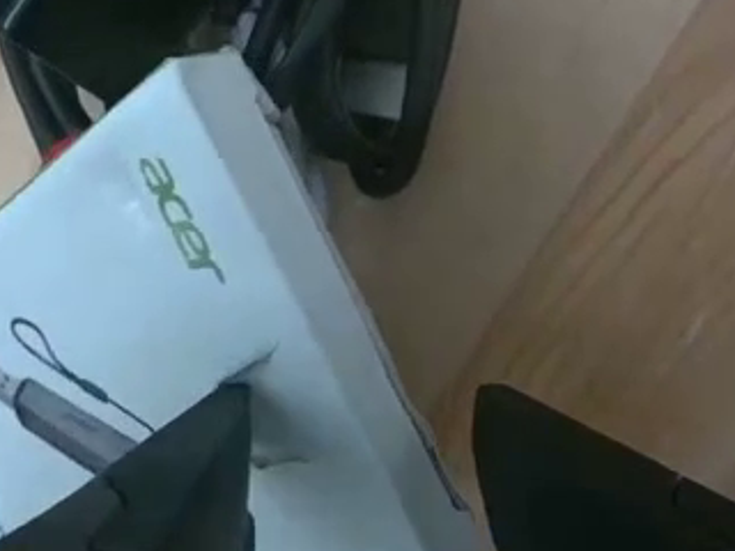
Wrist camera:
Is the spot at pixel (598, 329) farther from the camera than the spot at pixel (141, 251), or is it the other way around? Reply in plain English.
Farther: the spot at pixel (598, 329)
Camera-to-white Acer box @ (178, 370) range (cm)? Reply in plain English.
It's about 10.4cm away.
Find the distance between the spot at pixel (435, 425) and the camera. Use cm. Reply in plain English.
It's roughly 14.1cm from the lens.
is the spot at pixel (267, 184) nearer to camera compared to the spot at pixel (17, 122)
Return a boolean.
true
Give me the depth of the spot at pixel (331, 432). Use cm. Reply in plain English.
The spot at pixel (331, 432) sits about 9.9cm away.
What depth would a depth sensor at the camera report for the spot at pixel (90, 136) (cm)? Reply in plain English.
Depth: 9.8cm.
